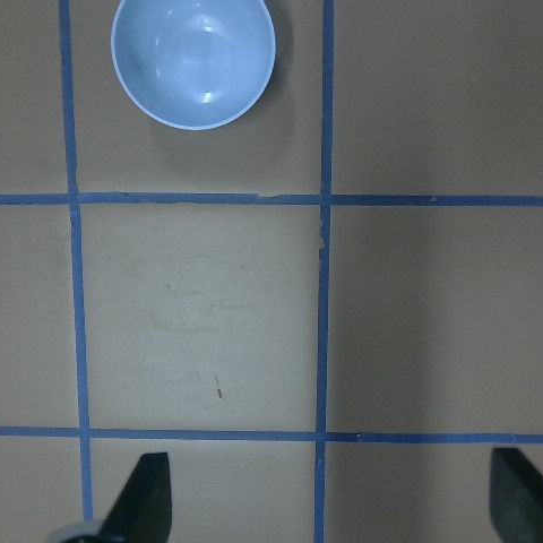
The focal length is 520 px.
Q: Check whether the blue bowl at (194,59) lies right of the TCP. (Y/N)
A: N.
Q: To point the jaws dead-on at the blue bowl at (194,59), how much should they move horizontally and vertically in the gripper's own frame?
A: The gripper should go 99 mm to the left and 215 mm up.
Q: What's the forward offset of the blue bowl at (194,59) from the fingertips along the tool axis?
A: The blue bowl at (194,59) is 343 mm ahead.
